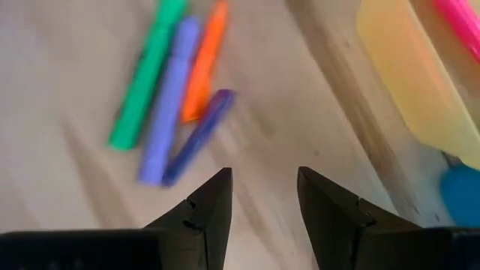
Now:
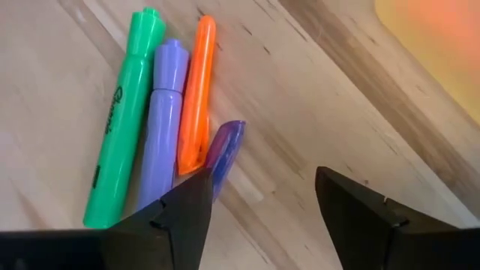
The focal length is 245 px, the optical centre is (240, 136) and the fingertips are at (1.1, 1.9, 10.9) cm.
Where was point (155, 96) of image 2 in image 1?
[171, 61]
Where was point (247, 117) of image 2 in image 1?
[238, 87]
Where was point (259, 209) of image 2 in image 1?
[235, 158]
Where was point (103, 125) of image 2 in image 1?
[130, 73]
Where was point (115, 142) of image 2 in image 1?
[137, 89]
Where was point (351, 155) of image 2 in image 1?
[310, 130]
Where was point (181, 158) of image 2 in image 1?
[184, 111]
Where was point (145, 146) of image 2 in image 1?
[157, 97]
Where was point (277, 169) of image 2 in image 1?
[252, 131]
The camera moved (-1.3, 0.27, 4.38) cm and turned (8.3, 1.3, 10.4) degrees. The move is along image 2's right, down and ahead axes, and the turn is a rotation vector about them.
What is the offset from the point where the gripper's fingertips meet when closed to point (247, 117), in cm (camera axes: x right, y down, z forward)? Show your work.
Match in image 1: (238, 87)
Lens distortion: small
With the camera's turn undone = (238, 87) rotated by (-8.3, -1.3, -10.4) degrees = (227, 125)
Disparity in x = 227 - 247 = -20 px
Pixels from centre = 227 - 240 = -13 px
Depth = (focal length * move right - pixels from centre * move ahead) / disparity = (245 * (-1.3) - (-13) * 4.38) / (-20) = (-318.5 - (-56.94)) / (-20) = -261.56 / (-20) = 13.1 cm
Right of the camera = (x - centre x) * depth / focal length = (247 - 240) * 13.1 / 245 = 0.4 cm
Down from the camera = (y - centre y) * depth / focal length = (117 - 136) * 13.1 / 245 = -1.0 cm
From the fingertips = (right, down, depth) - fingertips = (0.4, -1.0, 13.1) - (1.1, 1.9, 10.9) = (-0.7, -2.9, 2.2) cm
Is that point where the fingertips would close? no
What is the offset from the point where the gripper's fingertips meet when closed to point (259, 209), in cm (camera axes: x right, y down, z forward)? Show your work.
Match in image 1: (235, 158)
Lens distortion: small
With the camera's turn undone = (235, 158) rotated by (-8.3, -1.3, -10.4) degrees = (237, 195)
Disparity in x = 237 - 259 = -22 px
Pixels from centre = 237 - 240 = -3 px
Depth = (focal length * move right - pixels from centre * move ahead) / disparity = (245 * (-1.3) - (-3) * 4.38) / (-22) = (-318.5 - (-13.14)) / (-22) = -305.36 / (-22) = 13.9 cm
Right of the camera = (x - centre x) * depth / focal length = (259 - 240) * 13.9 / 245 = 1.1 cm
Down from the camera = (y - centre y) * depth / focal length = (209 - 136) * 13.9 / 245 = 4.1 cm
From the fingertips = (right, down, depth) - fingertips = (1.1, 4.1, 13.9) - (1.1, 1.9, 10.9) = (0.0, 2.2, 3.0) cm
Is that point where the fingertips would close? no
